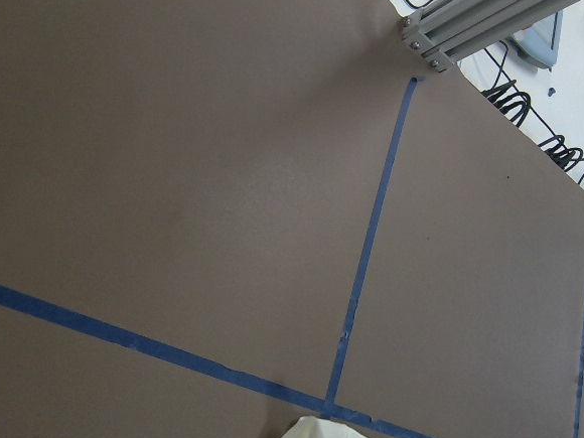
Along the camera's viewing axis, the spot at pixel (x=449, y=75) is 539 mm out.
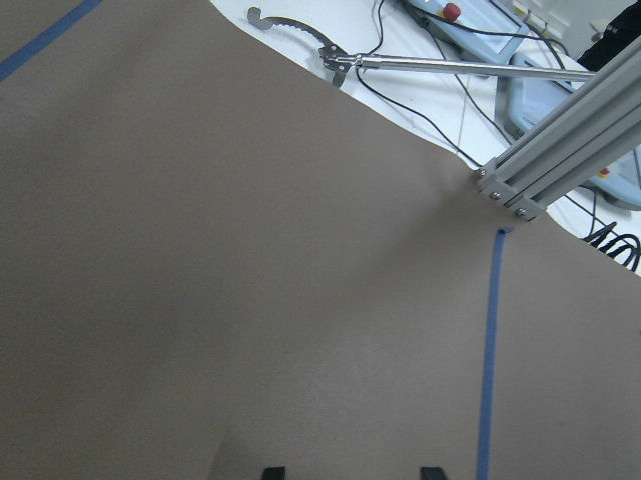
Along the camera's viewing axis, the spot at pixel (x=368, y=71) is 661 mm out.
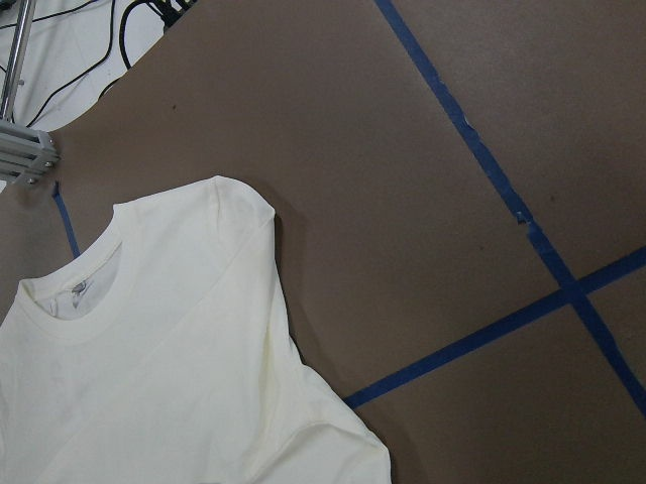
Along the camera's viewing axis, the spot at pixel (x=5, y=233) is 567 mm out.
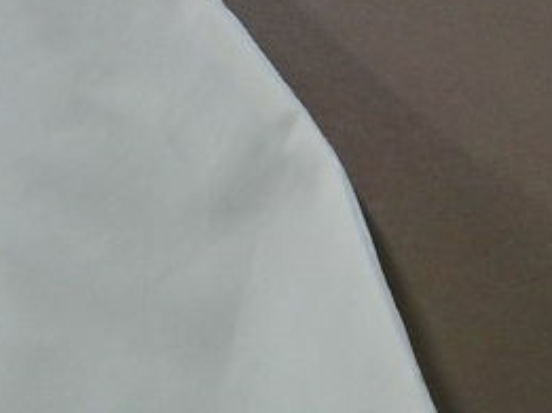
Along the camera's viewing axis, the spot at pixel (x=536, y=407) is 209 mm out.
